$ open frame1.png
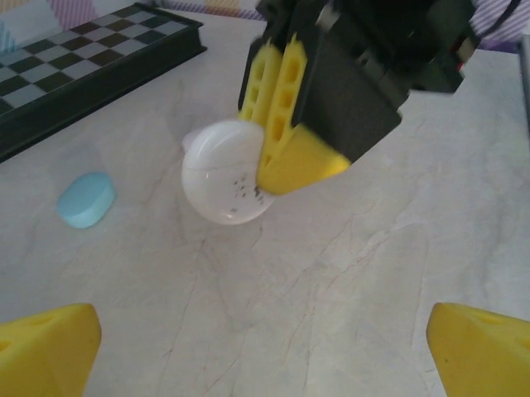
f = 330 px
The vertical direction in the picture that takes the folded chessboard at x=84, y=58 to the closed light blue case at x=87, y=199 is down.
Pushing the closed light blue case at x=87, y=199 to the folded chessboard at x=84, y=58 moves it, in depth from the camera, farther
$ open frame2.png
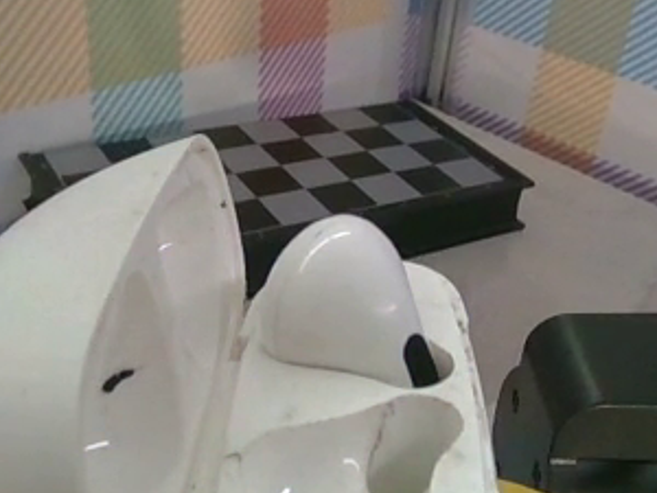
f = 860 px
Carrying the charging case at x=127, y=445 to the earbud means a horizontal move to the right in the frame.
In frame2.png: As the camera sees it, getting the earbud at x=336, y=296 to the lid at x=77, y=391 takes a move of 0.014 m left, 0.003 m down and 0.022 m back.
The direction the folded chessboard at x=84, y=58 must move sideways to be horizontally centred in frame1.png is right.
